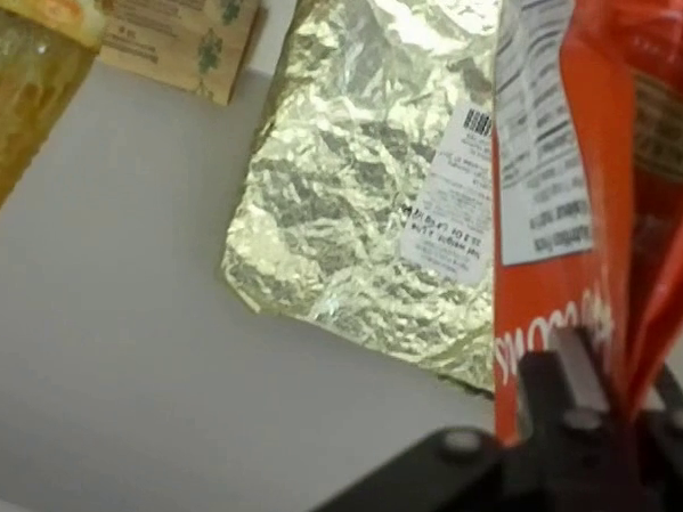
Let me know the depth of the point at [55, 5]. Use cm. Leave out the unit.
47.6
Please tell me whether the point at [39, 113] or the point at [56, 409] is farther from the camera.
point at [56, 409]
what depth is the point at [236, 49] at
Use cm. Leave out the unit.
60.4
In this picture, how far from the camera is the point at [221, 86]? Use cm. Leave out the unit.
60.2
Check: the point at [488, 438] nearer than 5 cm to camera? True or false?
False
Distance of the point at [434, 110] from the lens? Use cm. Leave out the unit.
52.8
